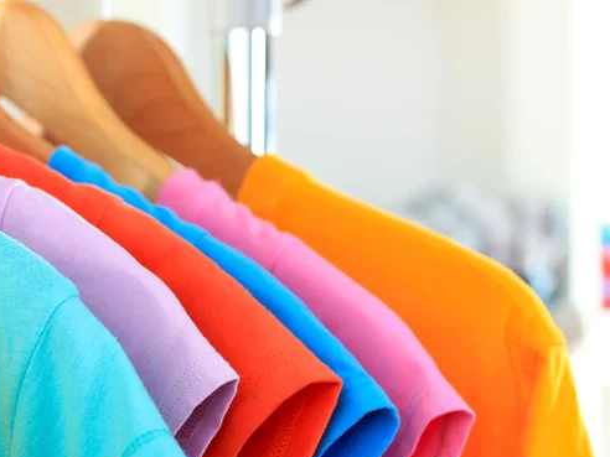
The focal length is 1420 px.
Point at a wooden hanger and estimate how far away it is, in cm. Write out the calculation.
Position in the image: (159, 98)
Endpoints: (84, 24), (241, 180)
Size in the image = √((241 − 84)² + (180 − 24)²) = 221 px
Real size ≈ 12.0 cm
Distance = focal length × real size ÷ size in the image = 1420 × 12.0 ÷ 221 = 77.1 cm
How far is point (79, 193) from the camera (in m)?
0.57
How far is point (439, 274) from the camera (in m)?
0.61
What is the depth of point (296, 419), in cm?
50.7
